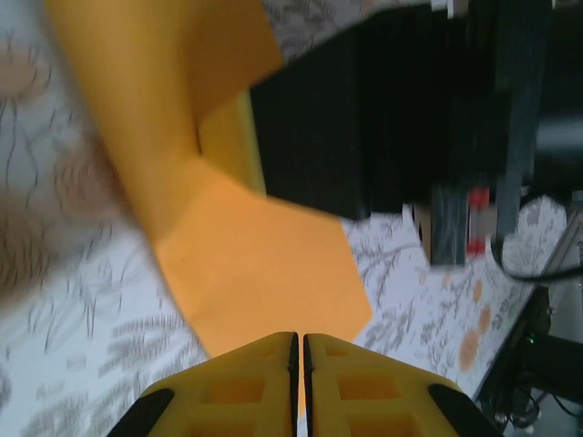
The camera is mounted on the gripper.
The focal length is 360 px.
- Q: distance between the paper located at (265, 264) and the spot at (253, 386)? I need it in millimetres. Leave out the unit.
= 97
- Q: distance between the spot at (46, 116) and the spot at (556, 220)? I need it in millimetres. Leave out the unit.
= 595
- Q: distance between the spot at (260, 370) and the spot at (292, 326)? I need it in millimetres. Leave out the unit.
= 113
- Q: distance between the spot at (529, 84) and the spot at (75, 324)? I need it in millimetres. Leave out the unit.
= 145
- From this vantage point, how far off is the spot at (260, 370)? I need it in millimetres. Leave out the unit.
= 71
